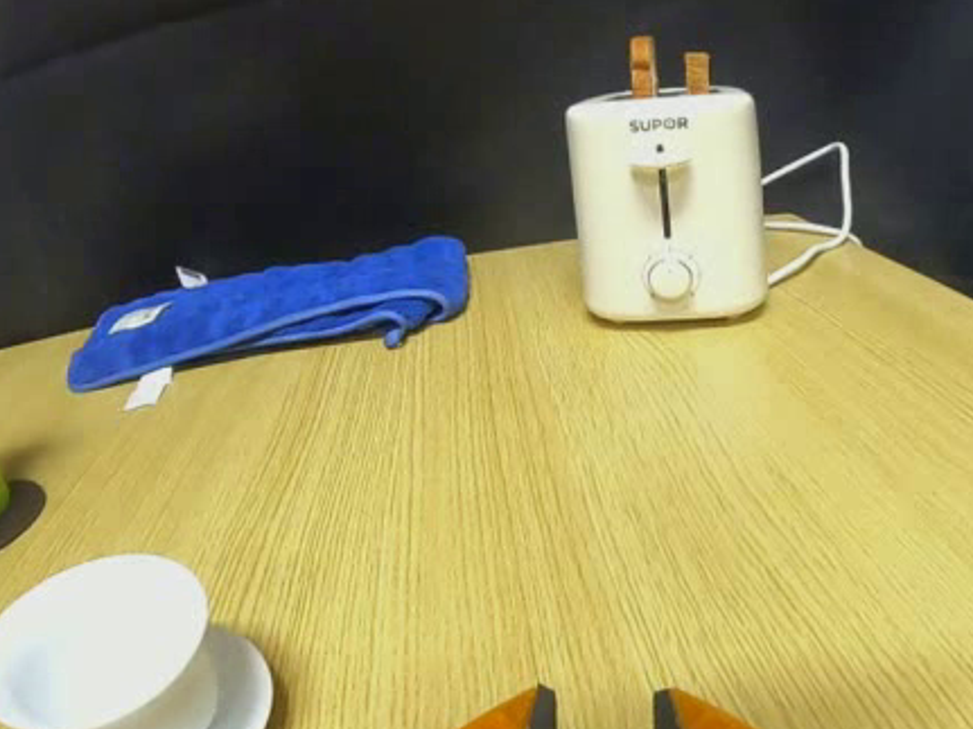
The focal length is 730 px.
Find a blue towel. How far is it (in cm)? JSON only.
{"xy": [283, 305], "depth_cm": 55.2}
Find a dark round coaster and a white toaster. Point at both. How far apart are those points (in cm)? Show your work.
Dark round coaster: pixel (21, 508), depth ≈ 33.5 cm
White toaster: pixel (664, 154), depth ≈ 44.3 cm
Offset in the image plane ≈ 47.0 cm
Depth offset = 44.3 - 33.5 = 10.8 cm
Total distance = √(offset in the image plane² + depth offset²) = √(47.0² + 10.8²) = 48.2 cm
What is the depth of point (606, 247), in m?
0.490
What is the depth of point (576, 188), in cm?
48.9
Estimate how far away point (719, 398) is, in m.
0.394
